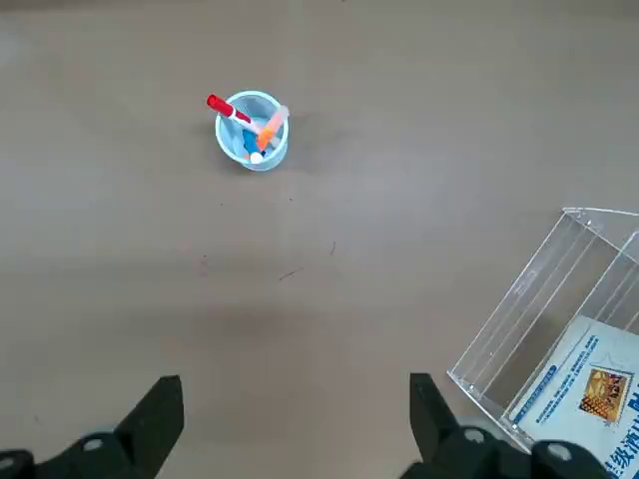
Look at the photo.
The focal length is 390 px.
Prompt: Find the depth of the point at x=443, y=151. Use mm. Number only.
Response: 581

Prompt: Report the depth value at the point at x=175, y=130. Use mm. Number only.
Response: 573

Prompt: What's the z-distance of the point at x=376, y=167 from the camera? Use mm. Number only.
Response: 581

Prompt: What's the distance from my viewpoint to the point at x=51, y=316? Use mm. Number only.
Response: 583

